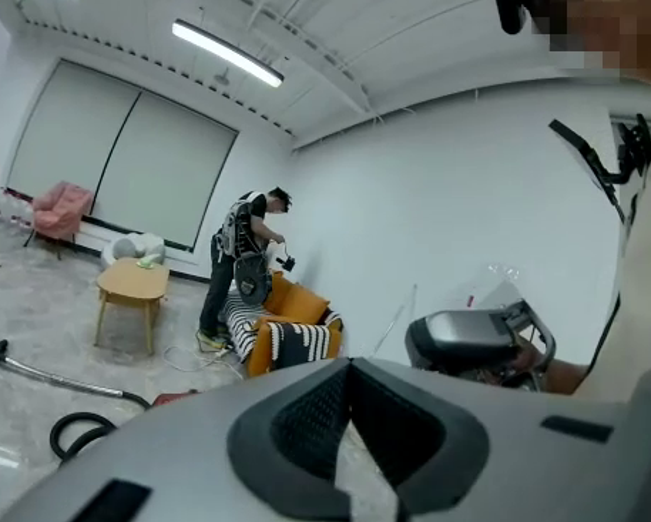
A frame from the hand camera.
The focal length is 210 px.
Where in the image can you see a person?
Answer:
(224, 281)
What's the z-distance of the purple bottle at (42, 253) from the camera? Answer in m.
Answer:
not visible
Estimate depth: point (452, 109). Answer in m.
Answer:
1.42 metres
